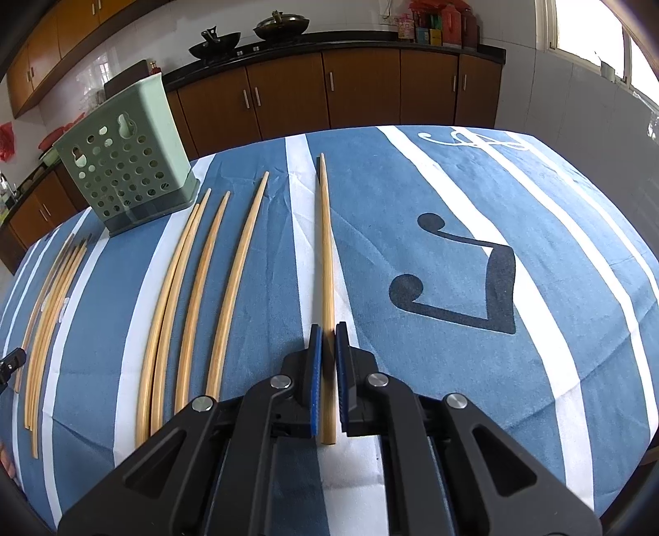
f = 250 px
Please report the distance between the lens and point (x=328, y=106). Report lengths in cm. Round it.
118

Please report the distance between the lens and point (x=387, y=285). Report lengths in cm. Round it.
15

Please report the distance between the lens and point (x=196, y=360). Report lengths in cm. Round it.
13

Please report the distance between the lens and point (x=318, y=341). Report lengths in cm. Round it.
11

